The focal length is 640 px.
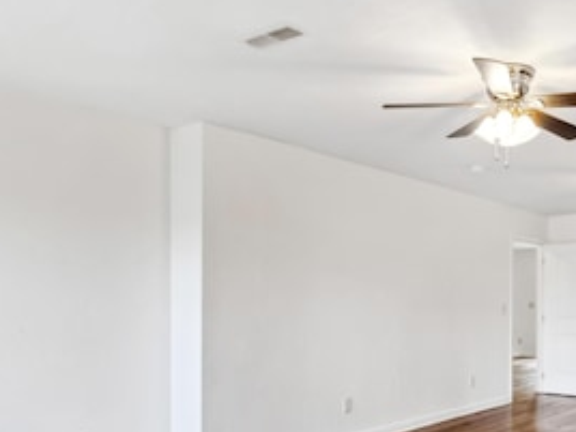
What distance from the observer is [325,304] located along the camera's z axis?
5.34 meters

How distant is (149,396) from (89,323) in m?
0.66

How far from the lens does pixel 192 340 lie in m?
4.60

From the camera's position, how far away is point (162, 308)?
4785mm

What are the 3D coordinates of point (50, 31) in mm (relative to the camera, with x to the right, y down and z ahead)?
(-1010, -796, 3375)

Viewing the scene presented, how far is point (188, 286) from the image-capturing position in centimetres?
467

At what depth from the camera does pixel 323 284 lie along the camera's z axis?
535 cm

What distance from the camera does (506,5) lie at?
2614 millimetres

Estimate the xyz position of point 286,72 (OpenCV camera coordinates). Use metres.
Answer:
(0.03, -0.74, 3.61)

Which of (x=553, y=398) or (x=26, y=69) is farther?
(x=553, y=398)

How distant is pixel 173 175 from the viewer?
4.90 m

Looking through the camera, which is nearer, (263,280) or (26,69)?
(26,69)

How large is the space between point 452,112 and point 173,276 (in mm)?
2245

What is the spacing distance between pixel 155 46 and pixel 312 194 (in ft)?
7.09

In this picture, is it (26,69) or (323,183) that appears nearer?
(26,69)

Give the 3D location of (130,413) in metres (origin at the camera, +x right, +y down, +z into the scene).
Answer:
(-1.03, 1.35, 4.53)

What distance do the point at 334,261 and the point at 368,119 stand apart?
1497 mm

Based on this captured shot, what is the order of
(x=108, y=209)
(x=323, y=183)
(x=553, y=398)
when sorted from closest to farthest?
(x=108, y=209)
(x=323, y=183)
(x=553, y=398)

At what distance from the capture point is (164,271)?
481 centimetres

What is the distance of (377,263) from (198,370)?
200 centimetres

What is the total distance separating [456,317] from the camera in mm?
6585

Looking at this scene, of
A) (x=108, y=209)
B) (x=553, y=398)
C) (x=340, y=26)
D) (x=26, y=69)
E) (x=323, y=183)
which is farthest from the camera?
(x=553, y=398)

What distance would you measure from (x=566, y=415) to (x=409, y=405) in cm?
182
